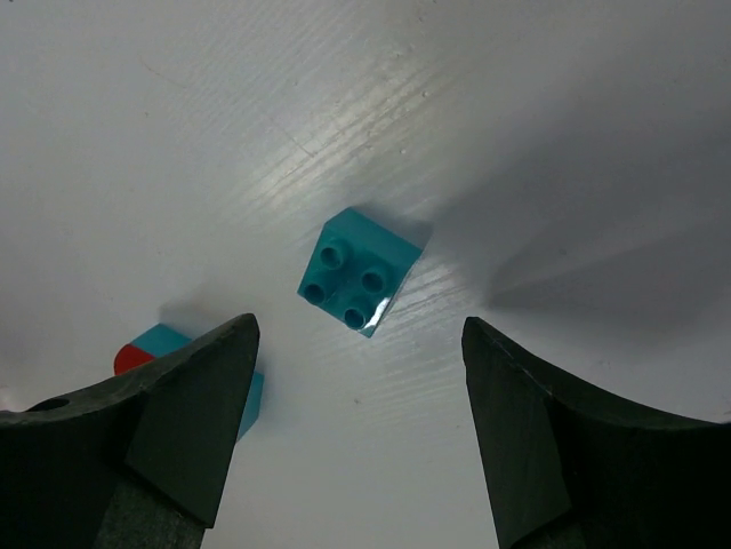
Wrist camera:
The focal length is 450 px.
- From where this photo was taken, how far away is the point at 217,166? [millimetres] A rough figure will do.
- 175 mm
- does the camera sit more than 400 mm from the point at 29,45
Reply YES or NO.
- NO
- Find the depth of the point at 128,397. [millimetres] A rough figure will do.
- 80 mm
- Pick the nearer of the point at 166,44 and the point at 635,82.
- The point at 635,82
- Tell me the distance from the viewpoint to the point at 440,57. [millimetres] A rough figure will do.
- 132 mm
